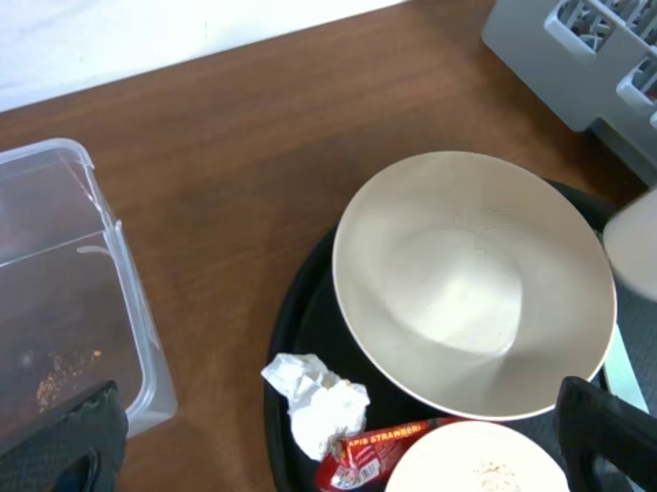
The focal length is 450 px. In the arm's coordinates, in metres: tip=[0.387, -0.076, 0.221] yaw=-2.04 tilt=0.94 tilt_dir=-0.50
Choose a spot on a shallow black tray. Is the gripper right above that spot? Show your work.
Shallow black tray: at (310, 327)
Spot straight below the gripper: (325, 453)
Gap right in the image: about -0.014 m
Gap up in the image: about 0.087 m
Image right, in the arm's axes = (cos(yaw), sin(yaw)) = (cos(-2.04), sin(-2.04)) = (-0.452, -0.892)
Image up, in the arm's axes = (-sin(yaw), cos(yaw)) = (0.892, -0.452)
Move = gap right * image right + gap up * image up = -0.014 * (-0.452, -0.892) + 0.087 * (0.892, -0.452) = (0.084, -0.027) m
Goal = tip + move = (0.387, -0.076) + (0.084, -0.027) = (0.471, -0.103) m
Length of the move = sqrt(0.084^2 + (-0.027)^2) = 0.088 m
Lined up (within 0.02 m)? 0.088 >= 0.02, so no
